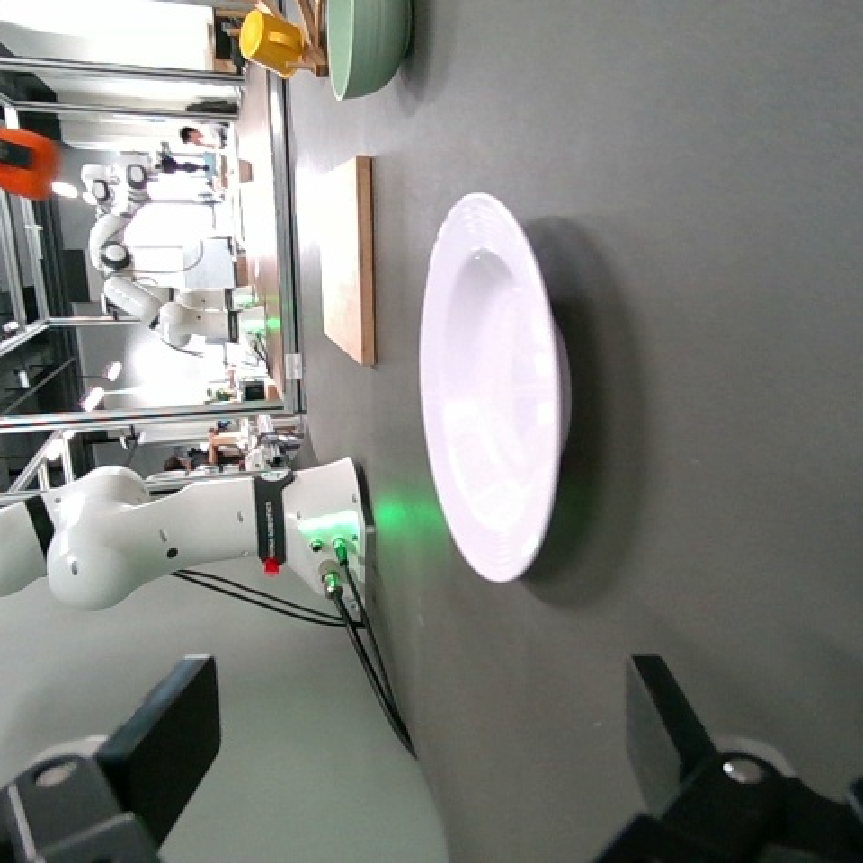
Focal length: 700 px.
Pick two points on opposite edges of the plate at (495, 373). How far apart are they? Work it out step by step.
Actual size ~ 20.6 cm
Edge pixels: (487, 194), (501, 582)
Size in pixels = sqrt((501 - 487)**2 + (582 - 194)**2) = 388 px
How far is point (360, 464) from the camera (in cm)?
97.2
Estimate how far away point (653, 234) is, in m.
0.284
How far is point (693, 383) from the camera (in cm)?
26.7
